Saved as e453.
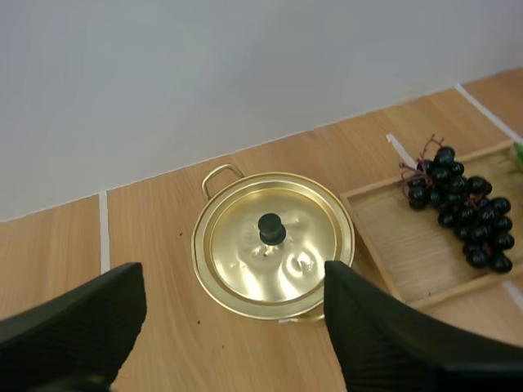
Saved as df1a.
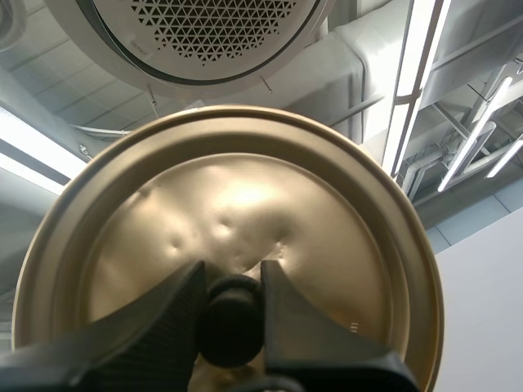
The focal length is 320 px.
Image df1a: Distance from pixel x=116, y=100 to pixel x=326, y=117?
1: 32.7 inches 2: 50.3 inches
2

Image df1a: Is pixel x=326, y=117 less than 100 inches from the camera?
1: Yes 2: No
1

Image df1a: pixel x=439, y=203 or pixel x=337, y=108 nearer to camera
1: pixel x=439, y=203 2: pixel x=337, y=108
2

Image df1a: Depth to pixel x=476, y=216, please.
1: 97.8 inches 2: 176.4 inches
2

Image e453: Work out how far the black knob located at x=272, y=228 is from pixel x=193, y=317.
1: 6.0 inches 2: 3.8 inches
1

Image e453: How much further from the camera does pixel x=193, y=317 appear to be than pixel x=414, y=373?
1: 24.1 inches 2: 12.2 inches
2

